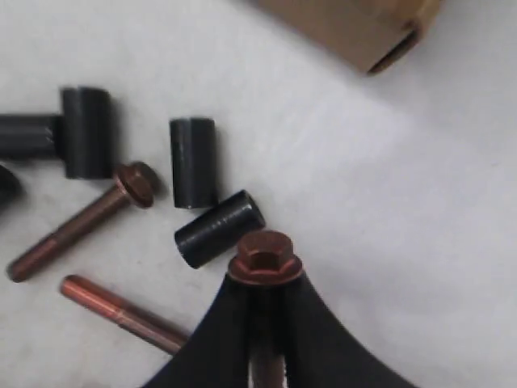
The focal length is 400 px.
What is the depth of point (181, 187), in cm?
14.2
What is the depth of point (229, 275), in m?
0.10
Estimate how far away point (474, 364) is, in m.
0.17
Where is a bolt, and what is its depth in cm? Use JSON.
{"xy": [266, 260], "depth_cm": 9.6}
